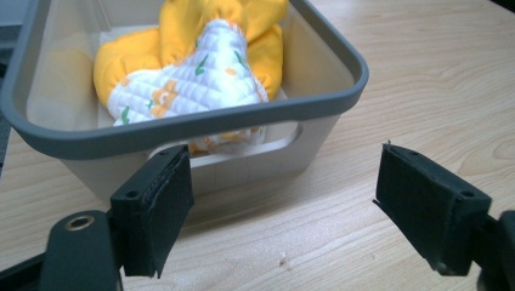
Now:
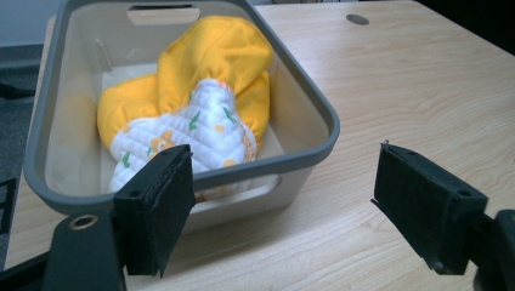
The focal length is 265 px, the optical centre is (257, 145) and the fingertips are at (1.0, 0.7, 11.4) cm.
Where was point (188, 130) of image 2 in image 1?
[195, 76]
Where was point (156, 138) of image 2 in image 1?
[157, 90]
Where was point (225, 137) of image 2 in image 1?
[237, 82]
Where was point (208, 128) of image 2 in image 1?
[218, 71]
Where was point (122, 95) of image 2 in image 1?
[120, 49]
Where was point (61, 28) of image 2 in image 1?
out of view
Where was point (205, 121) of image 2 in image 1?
[214, 64]
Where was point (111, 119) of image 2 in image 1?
[108, 72]
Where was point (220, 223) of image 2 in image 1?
[229, 186]
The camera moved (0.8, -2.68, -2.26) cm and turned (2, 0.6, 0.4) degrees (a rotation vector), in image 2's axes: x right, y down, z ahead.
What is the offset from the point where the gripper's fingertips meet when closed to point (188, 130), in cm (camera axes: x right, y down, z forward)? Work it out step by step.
Same point in image 1: (195, 76)
Lens distortion: small
With the camera's turn undone = (195, 76) rotated by (-2, -0.6, -0.4) degrees = (192, 86)
Parallax in y = 86 - 130 = -44 px
Pixels from centre = 86 - 145 = -59 px
Depth = (focal length · move down - pixels from centre · move ahead) / parallax = (265 · (-2.68) - (-59) · (-2.26)) / (-44) = (-710.2 - 133.34) / (-44) = -843.54 / (-44) = 19.2 cm
Right of the camera = (x - centre x) · depth / focal length = (188 - 257) · 19.2 / 265 = -5.0 cm
Down from the camera = (y - centre y) · depth / focal length = (130 - 145) · 19.2 / 265 = -1.1 cm
From the fingertips = (right, down, depth) - fingertips = (-5.0, -1.1, 19.2) - (1.0, 0.7, 11.4) = (-6.0, -1.8, 7.8) cm
Is that point where the fingertips would close? no
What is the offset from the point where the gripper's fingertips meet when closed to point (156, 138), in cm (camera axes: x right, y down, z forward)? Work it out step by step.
Same point in image 1: (157, 90)
Lens distortion: small
With the camera's turn undone = (157, 90) rotated by (-2, -0.6, -0.4) degrees = (154, 100)
Parallax in y = 100 - 138 = -38 px
Pixels from centre = 100 - 145 = -45 px
Depth = (focal length · move down - pixels from centre · move ahead) / parallax = (265 · (-2.68) - (-45) · (-2.26)) / (-38) = (-710.2 - 101.7) / (-38) = -811.9 / (-38) = 21.4 cm
Right of the camera = (x - centre x) · depth / focal length = (156 - 257) · 21.4 / 265 = -8.2 cm
Down from the camera = (y - centre y) · depth / focal length = (138 - 145) · 21.4 / 265 = -0.6 cm
From the fingertips = (right, down, depth) - fingertips = (-8.2, -0.6, 21.4) - (1.0, 0.7, 11.4) = (-9.2, -1.3, 10.0) cm
Is that point where the fingertips would close? no
